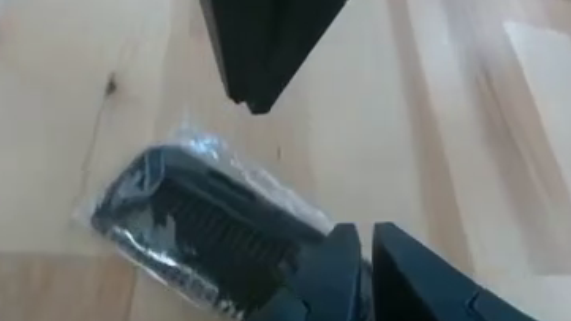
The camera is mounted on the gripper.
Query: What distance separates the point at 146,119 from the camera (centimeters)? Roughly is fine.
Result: 14 centimeters
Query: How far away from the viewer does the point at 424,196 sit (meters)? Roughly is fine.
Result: 0.15 meters
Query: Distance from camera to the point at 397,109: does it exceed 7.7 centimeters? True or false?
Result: true
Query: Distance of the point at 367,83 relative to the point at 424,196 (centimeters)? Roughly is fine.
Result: 4 centimeters
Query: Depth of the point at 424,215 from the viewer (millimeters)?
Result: 144 millimeters
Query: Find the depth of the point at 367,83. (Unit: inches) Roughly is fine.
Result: 7 inches
